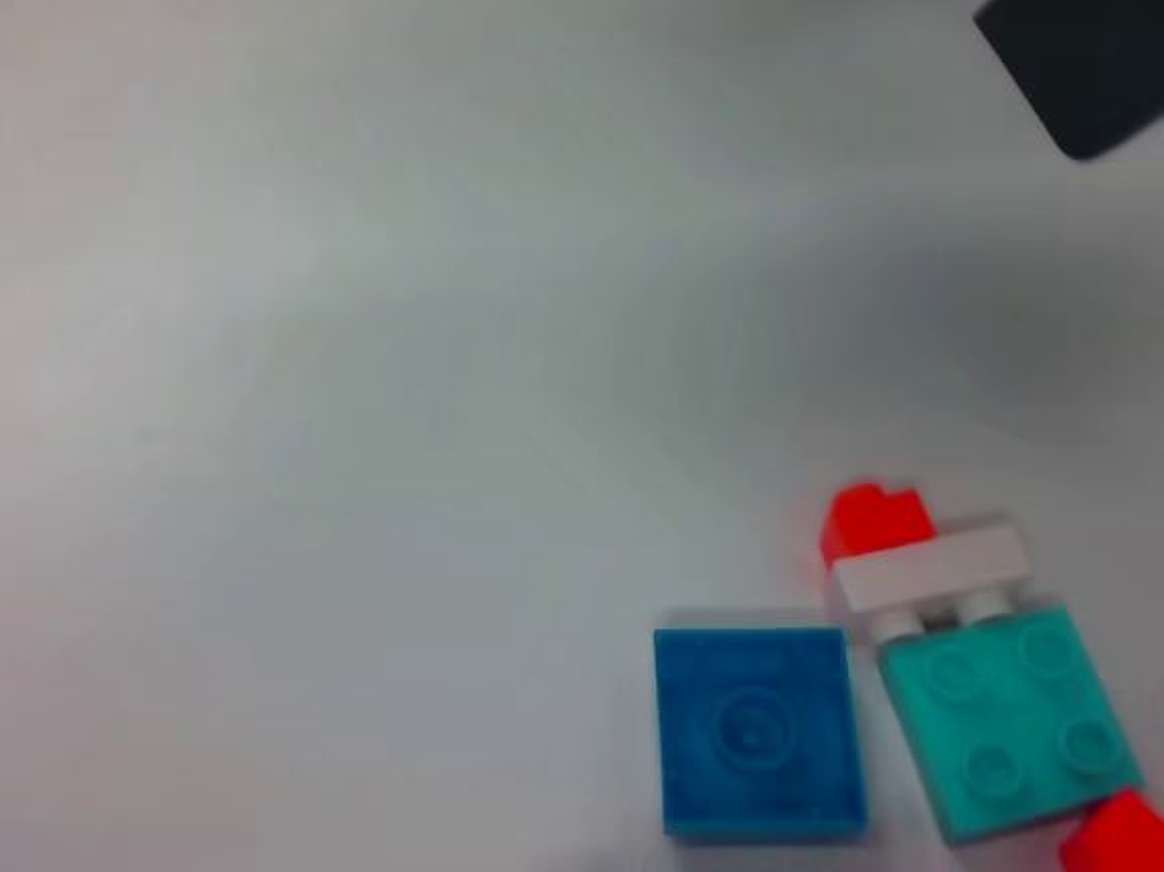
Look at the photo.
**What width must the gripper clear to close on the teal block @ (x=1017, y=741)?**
1.3 inches wide.

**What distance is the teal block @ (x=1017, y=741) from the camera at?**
Its depth is about 7.8 inches.

